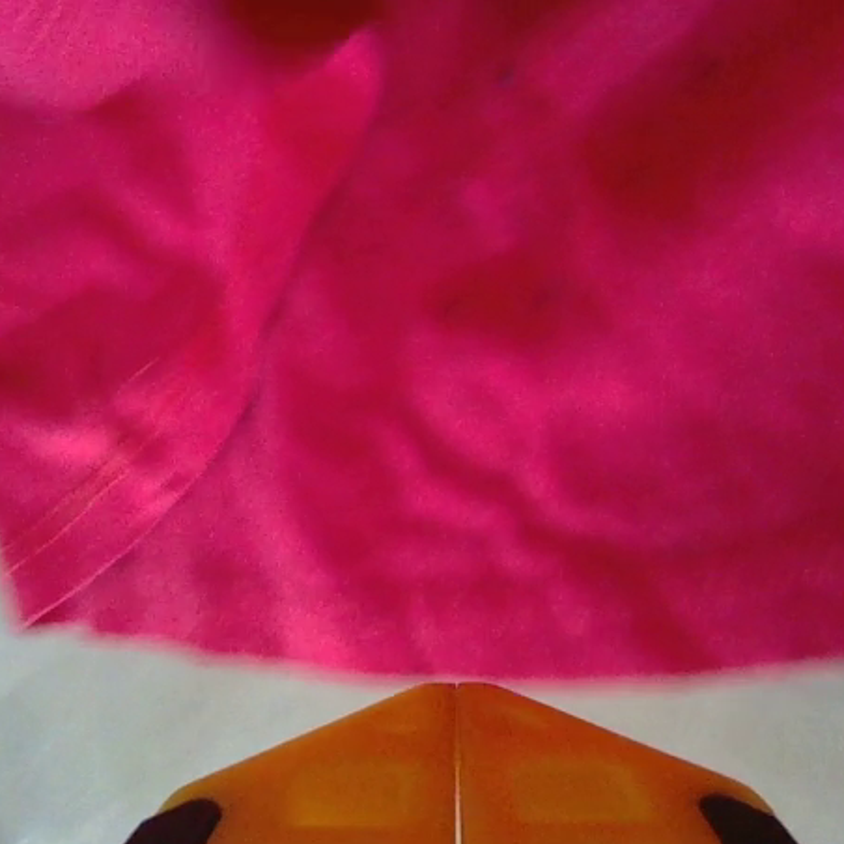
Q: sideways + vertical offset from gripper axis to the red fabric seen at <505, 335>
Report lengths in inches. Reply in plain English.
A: In gripper coordinates, pointing the fingers straight at the red fabric seen at <505, 335> calls for a shift of 0.3 inches right and 1.3 inches up.
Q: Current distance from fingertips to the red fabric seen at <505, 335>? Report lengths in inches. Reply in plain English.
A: Measured from the fingertips, the red fabric seen at <505, 335> is 2.5 inches away.
